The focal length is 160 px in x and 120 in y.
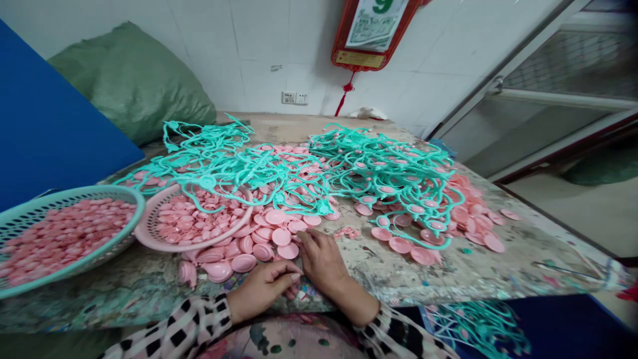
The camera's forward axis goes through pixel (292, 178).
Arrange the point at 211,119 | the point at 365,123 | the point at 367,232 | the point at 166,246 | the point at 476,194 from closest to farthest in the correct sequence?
the point at 166,246, the point at 367,232, the point at 476,194, the point at 211,119, the point at 365,123

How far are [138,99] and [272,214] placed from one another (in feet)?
2.09

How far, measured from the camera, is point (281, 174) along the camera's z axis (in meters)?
0.44

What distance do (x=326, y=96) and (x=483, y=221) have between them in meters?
1.07

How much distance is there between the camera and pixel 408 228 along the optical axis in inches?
16.09

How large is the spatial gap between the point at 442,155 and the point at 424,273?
0.40 meters

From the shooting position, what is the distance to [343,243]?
367mm

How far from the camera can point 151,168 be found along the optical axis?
0.51 metres

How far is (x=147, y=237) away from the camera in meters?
0.28

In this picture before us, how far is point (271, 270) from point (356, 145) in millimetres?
515

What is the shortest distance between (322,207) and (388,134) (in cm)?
84.6

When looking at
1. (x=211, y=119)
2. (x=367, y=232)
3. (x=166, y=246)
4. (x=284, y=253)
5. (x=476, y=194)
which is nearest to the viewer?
(x=166, y=246)

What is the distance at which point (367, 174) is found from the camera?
448mm

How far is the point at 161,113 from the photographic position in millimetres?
565

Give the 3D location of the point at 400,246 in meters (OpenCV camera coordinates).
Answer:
(0.246, 0.206, 0.359)

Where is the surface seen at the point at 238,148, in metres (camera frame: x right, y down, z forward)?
(-0.231, -0.170, 0.675)

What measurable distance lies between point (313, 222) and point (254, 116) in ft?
3.31

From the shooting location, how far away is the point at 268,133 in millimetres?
826

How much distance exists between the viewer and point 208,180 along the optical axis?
316 mm

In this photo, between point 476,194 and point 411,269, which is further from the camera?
point 476,194

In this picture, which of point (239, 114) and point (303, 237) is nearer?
point (303, 237)

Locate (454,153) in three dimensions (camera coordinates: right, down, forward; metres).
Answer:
(1.277, -0.260, 1.236)

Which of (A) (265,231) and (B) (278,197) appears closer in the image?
(A) (265,231)
